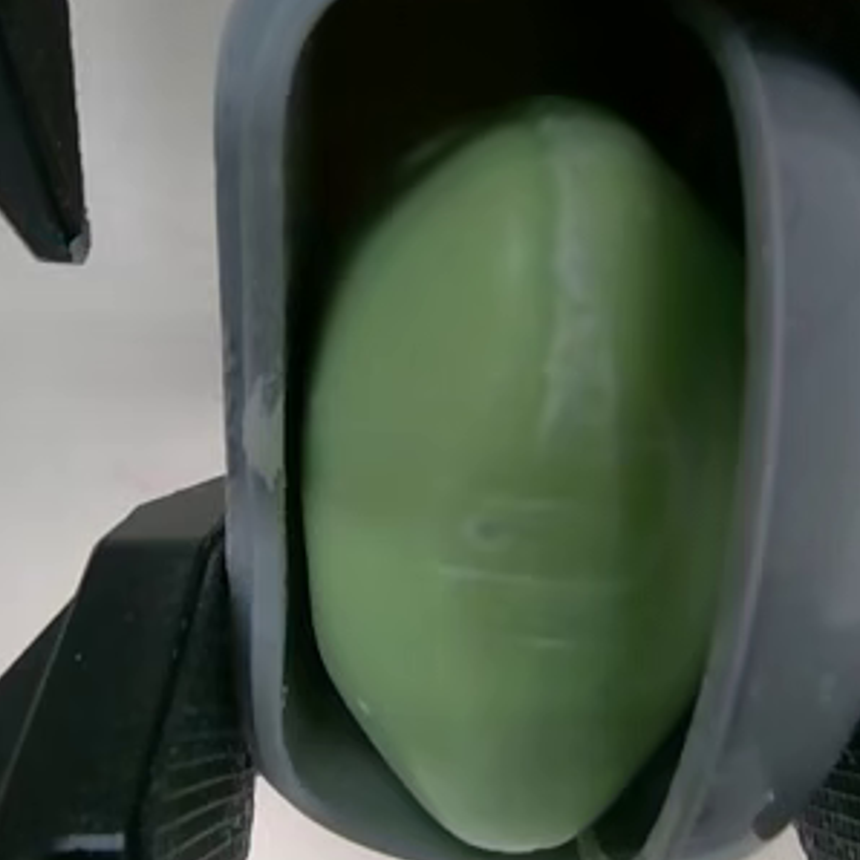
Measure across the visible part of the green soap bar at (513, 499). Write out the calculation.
Actual size ≈ 4.4 cm
Edges: (470, 844), (563, 103)
Apparent size = √((563 − 470)² + (844 − 103)²) = 747 px
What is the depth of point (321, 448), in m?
0.06
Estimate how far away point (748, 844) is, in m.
0.07
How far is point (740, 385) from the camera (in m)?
0.06
